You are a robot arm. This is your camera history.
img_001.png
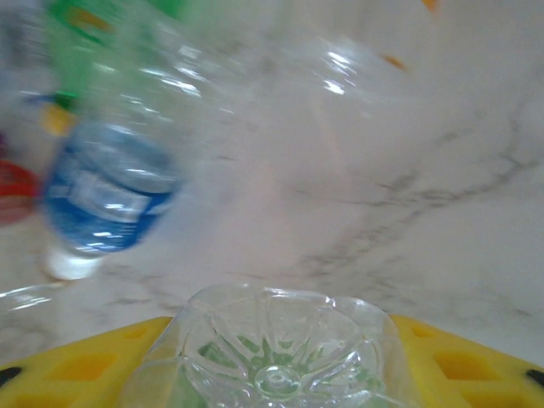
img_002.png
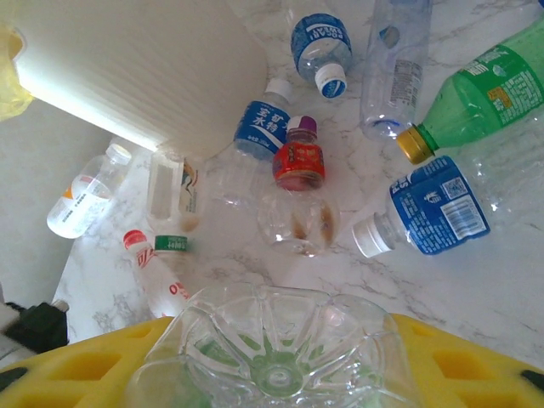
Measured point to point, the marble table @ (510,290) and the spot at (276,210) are 0.213 m apart.
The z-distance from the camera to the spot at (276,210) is 0.359 m.
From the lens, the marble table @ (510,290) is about 0.234 m away.
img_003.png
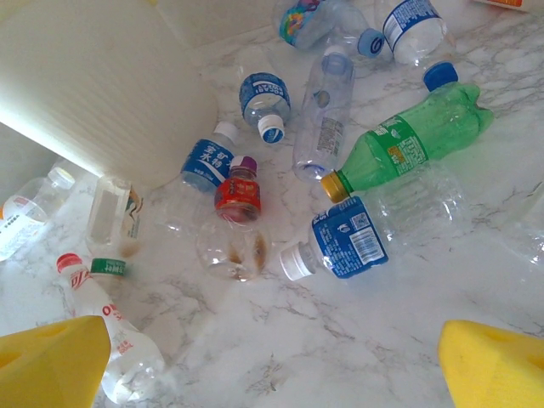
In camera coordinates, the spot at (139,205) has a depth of 0.460 m.
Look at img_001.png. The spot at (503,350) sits 0.136 m from the camera.
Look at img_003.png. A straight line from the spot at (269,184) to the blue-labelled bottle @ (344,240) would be 0.164 m long.
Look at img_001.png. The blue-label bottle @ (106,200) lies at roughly 0.162 m from the camera.
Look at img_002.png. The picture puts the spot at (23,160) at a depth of 0.646 m.
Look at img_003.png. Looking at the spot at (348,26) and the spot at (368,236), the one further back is the spot at (348,26).
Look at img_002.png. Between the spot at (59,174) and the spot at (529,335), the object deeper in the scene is the spot at (59,174).
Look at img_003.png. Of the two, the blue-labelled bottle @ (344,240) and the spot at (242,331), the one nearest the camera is the blue-labelled bottle @ (344,240).
